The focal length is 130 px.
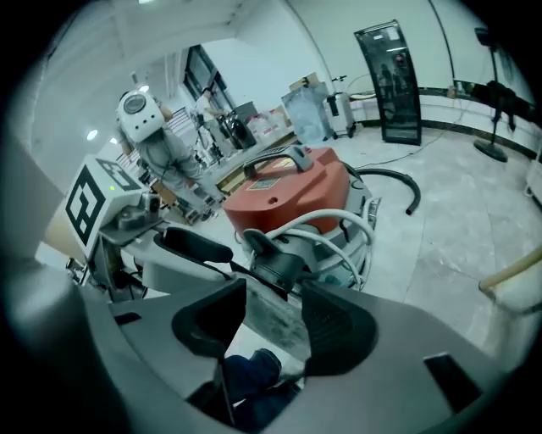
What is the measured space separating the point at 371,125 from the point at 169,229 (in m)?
2.396

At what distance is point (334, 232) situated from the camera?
0.551 ft

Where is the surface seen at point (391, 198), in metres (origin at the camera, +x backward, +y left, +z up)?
(-0.525, -0.623, 0.103)

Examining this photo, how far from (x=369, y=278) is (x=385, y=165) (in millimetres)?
826

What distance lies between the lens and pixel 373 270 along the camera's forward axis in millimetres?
378

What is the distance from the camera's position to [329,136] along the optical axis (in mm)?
1581

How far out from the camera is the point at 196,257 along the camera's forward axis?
0.156m

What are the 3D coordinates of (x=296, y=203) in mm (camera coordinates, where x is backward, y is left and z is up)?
(-152, -28, 17)

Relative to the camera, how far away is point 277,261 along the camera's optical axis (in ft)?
0.461

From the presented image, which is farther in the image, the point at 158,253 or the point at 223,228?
the point at 223,228

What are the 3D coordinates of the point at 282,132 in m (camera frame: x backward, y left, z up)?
(-2.228, -0.170, 1.690)

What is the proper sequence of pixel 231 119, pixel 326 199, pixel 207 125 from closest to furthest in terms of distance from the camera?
pixel 326 199, pixel 207 125, pixel 231 119

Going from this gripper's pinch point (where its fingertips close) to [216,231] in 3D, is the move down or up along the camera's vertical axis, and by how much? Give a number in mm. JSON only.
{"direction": "down", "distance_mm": 74}

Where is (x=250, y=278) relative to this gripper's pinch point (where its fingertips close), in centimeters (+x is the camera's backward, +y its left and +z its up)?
(-2.3, 1.9, -1.2)

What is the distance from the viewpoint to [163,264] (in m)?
0.088

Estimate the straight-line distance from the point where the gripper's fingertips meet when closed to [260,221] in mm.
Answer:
74

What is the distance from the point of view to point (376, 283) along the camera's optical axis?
13.62 inches

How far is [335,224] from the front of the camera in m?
0.171

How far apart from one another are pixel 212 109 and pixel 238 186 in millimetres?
1812

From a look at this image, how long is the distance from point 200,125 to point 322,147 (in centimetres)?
224.1

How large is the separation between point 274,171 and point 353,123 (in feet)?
6.394

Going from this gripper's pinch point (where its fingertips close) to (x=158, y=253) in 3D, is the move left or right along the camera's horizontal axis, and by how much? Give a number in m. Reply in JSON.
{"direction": "left", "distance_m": 0.097}

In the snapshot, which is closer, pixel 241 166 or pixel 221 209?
pixel 221 209

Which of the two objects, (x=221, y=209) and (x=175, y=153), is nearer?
(x=175, y=153)

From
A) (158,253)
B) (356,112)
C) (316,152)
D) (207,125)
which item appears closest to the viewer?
(158,253)

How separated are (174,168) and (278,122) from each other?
204.1 centimetres

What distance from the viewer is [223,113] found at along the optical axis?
2.038m
